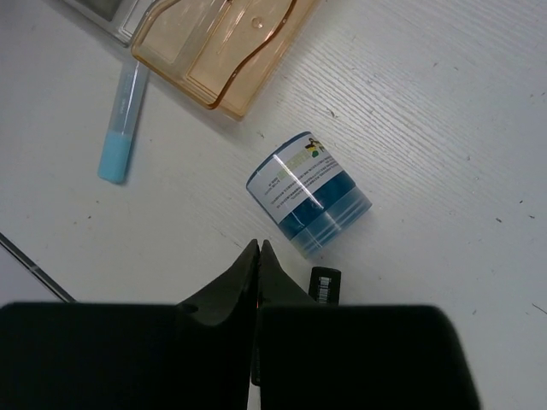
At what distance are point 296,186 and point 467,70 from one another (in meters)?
0.162

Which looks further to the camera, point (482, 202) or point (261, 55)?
point (261, 55)

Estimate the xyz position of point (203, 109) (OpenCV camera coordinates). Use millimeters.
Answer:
(-62, -90, 298)

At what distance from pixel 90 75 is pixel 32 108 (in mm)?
76

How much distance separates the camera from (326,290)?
0.271 m

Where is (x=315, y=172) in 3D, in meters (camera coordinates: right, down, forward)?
(0.028, -0.025, 0.222)

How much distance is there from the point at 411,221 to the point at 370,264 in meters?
0.047

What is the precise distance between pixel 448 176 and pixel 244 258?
0.662 ft

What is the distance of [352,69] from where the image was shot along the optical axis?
0.268m

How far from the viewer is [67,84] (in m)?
0.329

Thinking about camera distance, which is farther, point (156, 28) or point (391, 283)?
point (156, 28)

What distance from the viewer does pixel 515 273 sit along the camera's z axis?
25.0 centimetres

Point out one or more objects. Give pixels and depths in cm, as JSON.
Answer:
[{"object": "worktop", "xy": [444, 102], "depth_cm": 25.4}]

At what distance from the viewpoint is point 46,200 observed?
0.343 m

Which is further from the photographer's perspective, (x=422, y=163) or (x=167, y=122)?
(x=167, y=122)

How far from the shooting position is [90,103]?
1.064ft

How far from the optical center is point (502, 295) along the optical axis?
0.830 ft

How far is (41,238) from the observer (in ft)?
1.141
